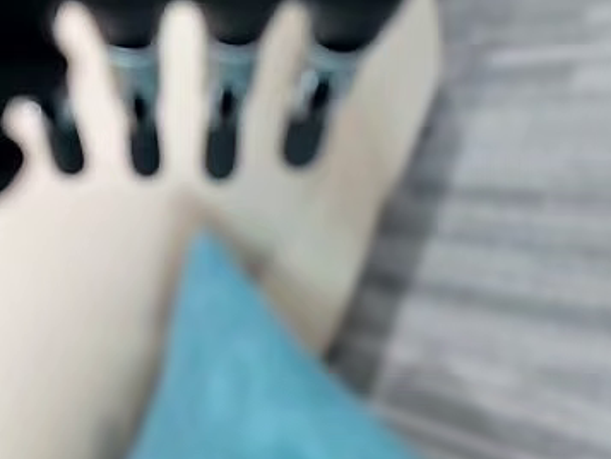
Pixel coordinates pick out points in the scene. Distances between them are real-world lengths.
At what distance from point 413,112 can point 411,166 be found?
8.8 centimetres

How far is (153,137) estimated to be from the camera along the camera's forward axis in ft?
0.43

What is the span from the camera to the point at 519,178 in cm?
69.3

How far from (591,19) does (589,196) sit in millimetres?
276

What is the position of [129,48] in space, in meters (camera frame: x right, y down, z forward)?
(-0.036, -0.038, 0.110)

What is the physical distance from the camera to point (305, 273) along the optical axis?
50.9 cm

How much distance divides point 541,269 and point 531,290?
0.083 ft

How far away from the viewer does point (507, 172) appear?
0.70 meters

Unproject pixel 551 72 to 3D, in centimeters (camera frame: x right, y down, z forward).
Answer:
(29.6, -19.2, 76.4)

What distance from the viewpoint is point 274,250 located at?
0.46 m

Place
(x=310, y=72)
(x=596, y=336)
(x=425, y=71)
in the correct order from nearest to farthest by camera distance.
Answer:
(x=310, y=72) → (x=596, y=336) → (x=425, y=71)

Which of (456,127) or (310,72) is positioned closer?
(310,72)

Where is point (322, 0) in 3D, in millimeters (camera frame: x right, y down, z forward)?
(2, -33, 84)

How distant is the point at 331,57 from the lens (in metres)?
0.11

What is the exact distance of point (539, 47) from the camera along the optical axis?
797mm

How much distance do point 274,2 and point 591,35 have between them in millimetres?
797

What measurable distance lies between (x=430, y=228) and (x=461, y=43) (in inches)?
12.81

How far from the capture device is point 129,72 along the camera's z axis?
4.52 inches

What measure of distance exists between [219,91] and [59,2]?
66mm

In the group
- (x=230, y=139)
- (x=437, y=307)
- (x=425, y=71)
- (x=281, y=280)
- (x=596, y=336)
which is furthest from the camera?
(x=425, y=71)

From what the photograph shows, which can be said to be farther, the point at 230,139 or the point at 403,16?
the point at 403,16

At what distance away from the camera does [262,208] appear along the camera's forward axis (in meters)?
0.44

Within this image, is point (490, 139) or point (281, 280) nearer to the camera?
point (281, 280)
